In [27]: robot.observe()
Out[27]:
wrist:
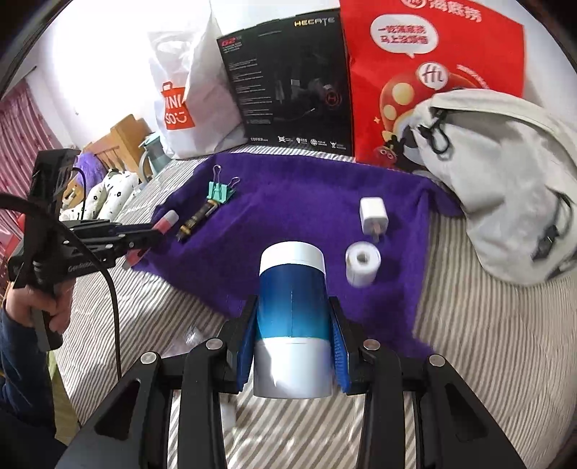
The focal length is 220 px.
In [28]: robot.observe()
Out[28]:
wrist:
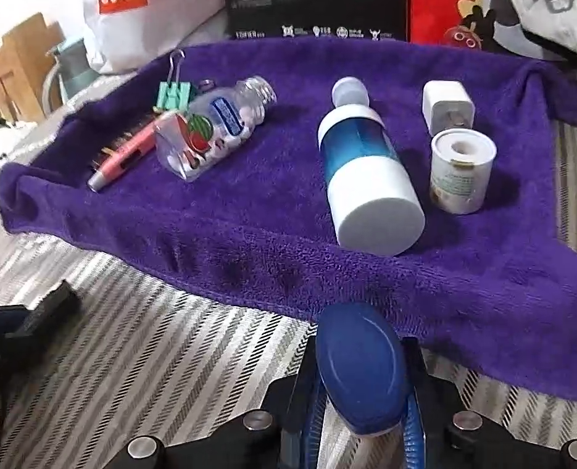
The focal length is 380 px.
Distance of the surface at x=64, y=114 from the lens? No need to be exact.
0.42 m
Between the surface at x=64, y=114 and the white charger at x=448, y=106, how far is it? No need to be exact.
0.46 m
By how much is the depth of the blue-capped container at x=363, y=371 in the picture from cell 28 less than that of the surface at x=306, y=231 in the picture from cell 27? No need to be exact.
0.16 m
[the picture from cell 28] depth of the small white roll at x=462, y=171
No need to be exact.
0.15 m
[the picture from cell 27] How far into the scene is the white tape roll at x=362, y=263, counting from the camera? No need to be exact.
0.18 m
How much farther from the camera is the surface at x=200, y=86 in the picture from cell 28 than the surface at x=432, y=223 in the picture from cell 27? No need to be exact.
0.10 m
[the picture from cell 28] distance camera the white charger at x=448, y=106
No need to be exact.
0.19 m
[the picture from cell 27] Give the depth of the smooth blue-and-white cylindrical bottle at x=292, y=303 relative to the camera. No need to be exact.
0.09 m
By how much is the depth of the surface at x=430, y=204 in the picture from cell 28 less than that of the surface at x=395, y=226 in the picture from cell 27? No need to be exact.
0.06 m
